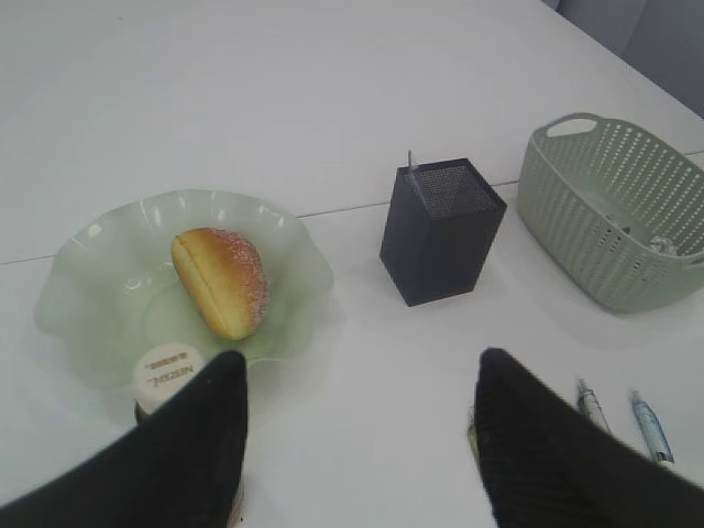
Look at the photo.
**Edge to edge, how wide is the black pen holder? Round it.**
0.10 m.

